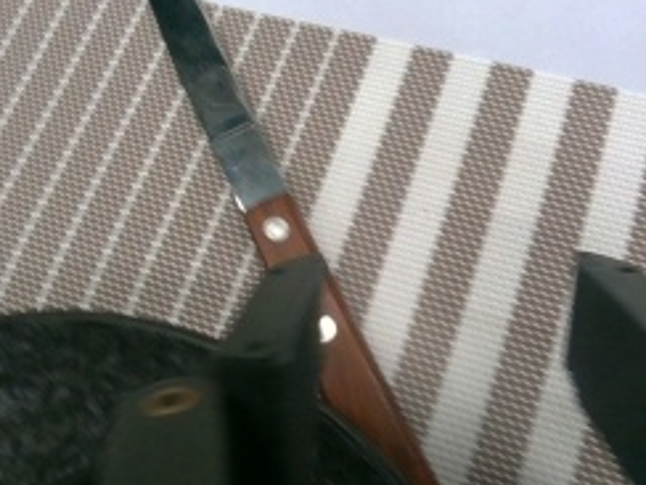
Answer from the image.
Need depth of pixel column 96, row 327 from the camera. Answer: Roughly 129mm.
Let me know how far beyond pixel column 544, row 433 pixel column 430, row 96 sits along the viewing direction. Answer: 32mm farther.
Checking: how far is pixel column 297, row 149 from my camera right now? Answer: Somewhere near 161mm.
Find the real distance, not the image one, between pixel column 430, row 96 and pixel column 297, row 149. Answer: ~39mm
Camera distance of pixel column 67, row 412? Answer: Depth: 133mm.
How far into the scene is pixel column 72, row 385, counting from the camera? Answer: It's about 132mm away.
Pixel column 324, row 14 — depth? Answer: 173mm or so.
